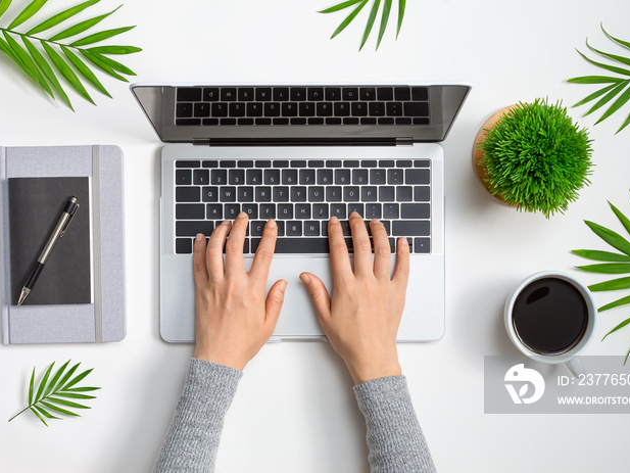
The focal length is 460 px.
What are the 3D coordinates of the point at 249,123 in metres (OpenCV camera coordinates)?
(-0.09, -0.16, 0.67)

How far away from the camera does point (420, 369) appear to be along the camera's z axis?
0.73 m

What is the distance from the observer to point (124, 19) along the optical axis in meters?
0.74

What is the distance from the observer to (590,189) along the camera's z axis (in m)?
0.74

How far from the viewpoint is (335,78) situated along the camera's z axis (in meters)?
0.73

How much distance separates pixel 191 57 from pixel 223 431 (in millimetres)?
593

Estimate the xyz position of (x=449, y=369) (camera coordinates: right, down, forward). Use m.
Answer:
(0.21, 0.21, 0.74)

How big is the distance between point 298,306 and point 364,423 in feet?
0.70

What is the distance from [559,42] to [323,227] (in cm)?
48

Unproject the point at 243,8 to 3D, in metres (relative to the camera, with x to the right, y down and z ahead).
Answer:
(-0.11, -0.36, 0.74)

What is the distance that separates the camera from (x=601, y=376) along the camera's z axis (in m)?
0.74

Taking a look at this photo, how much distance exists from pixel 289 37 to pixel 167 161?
0.27 metres

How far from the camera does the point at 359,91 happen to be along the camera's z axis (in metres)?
0.63

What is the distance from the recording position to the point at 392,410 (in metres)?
0.68

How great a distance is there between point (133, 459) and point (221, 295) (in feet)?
0.98

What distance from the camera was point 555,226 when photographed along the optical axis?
0.74 m

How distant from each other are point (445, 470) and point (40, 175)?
0.79 m

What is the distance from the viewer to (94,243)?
2.40 feet
